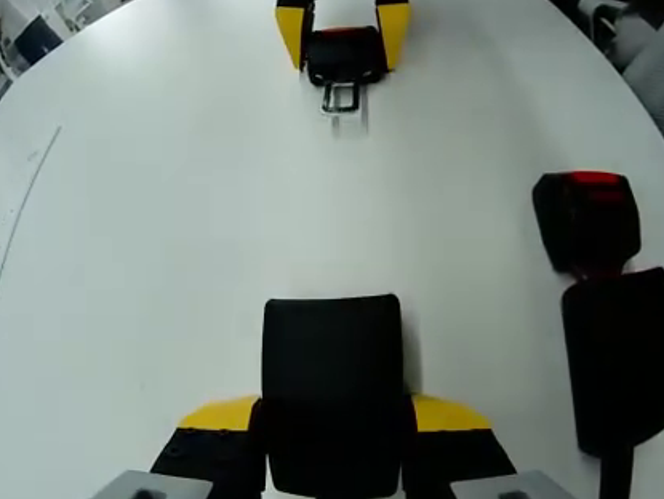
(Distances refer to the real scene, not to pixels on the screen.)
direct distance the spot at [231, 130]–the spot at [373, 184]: 104 mm
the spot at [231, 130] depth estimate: 205 mm
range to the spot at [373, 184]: 169 mm
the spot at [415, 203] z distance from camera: 161 mm
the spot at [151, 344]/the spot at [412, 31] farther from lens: the spot at [412, 31]
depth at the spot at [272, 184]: 179 mm
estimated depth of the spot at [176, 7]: 355 mm
